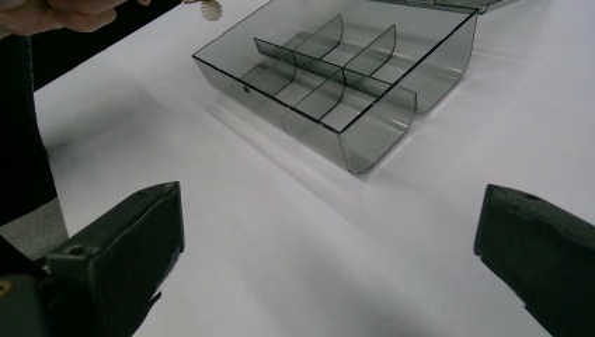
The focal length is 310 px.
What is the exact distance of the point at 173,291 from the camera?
178 millimetres

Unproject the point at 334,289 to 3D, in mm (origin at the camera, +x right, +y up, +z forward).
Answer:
(19, -60, 150)

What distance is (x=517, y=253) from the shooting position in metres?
0.07

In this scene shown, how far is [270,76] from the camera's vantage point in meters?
0.28

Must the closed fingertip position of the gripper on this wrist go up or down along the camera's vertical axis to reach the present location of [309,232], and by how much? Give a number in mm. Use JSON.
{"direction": "down", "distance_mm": 30}

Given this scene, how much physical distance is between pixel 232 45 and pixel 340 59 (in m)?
0.10

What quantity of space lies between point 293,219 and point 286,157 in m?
0.05

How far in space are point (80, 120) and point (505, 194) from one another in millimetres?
428

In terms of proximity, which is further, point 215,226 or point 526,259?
point 215,226

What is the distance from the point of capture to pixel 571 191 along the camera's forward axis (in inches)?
5.69

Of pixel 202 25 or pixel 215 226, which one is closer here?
pixel 215 226

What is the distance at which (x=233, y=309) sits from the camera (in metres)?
0.16

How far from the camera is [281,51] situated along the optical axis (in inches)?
10.56

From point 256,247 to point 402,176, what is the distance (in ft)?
0.31

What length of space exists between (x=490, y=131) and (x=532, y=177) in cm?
3.7

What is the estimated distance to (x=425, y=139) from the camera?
0.19 meters

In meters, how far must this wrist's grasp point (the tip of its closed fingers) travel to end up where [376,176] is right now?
0.08

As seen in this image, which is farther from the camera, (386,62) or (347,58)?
(347,58)

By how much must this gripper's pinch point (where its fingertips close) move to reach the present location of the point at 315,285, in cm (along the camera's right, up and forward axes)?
(0.0, -5.3, 4.2)

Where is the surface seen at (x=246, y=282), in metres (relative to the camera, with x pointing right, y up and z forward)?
(-0.028, -0.063, 0.167)

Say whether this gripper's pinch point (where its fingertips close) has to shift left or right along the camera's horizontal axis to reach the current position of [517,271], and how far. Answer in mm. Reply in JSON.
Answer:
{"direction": "right", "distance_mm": 43}

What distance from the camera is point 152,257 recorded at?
0.222 feet

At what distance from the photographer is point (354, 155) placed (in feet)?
0.56

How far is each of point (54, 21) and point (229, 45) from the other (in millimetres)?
127

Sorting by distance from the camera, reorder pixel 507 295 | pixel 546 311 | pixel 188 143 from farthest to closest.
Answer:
1. pixel 188 143
2. pixel 507 295
3. pixel 546 311

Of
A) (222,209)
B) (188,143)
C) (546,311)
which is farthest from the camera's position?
(188,143)

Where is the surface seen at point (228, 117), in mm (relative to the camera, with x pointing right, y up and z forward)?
(-61, 45, 269)
